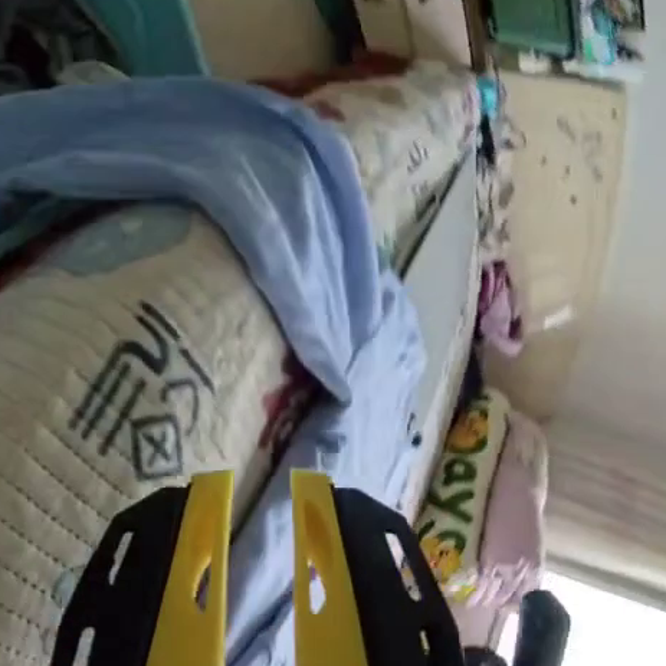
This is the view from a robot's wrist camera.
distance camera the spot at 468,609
1.63 meters.
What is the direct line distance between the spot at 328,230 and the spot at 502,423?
1.73 meters.
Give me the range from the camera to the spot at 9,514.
0.10 meters.
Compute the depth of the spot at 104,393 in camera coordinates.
0.15 meters.
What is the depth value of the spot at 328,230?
0.31 meters.
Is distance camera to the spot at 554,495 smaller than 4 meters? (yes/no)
Yes.
